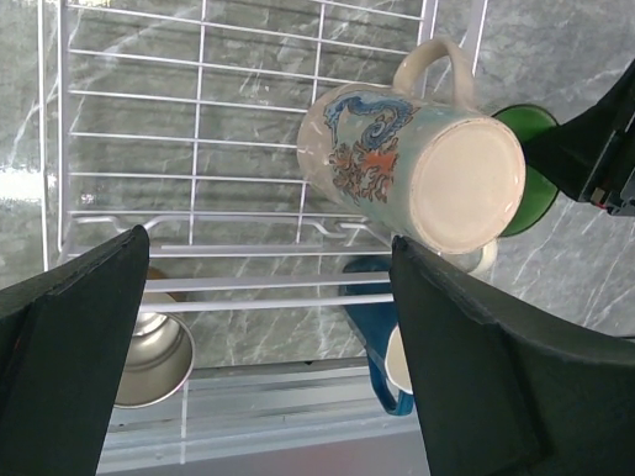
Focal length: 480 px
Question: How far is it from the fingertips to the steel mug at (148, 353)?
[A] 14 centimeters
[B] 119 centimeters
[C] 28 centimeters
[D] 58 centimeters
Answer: C

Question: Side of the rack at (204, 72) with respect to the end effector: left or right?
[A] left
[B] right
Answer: A

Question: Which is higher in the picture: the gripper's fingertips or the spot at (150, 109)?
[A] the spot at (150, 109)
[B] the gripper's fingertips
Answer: A

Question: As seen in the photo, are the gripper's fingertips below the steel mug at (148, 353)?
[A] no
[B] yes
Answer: A

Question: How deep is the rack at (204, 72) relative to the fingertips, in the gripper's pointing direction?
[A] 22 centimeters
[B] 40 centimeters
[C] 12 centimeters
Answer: A

